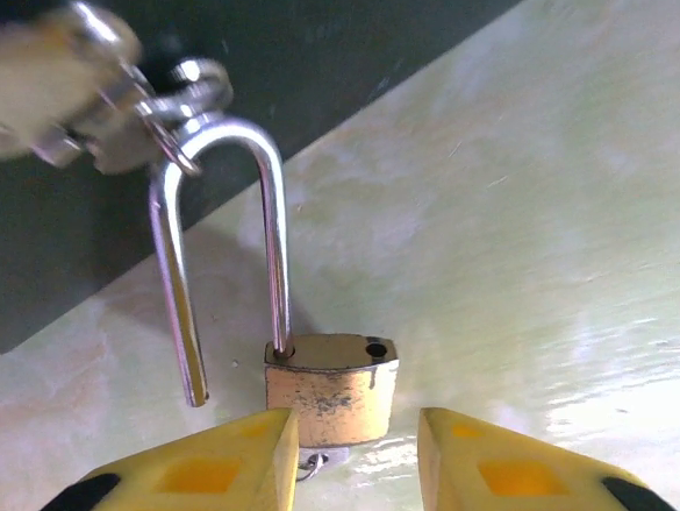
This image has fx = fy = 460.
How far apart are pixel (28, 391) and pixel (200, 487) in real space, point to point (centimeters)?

10.8 centimeters

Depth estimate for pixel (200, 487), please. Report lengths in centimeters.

7.3 centimeters

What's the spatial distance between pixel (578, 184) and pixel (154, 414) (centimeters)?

13.3 centimeters

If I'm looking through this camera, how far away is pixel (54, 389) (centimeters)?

14.5 centimeters

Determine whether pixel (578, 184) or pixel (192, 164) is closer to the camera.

pixel (192, 164)

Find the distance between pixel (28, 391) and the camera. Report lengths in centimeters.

14.7 centimeters

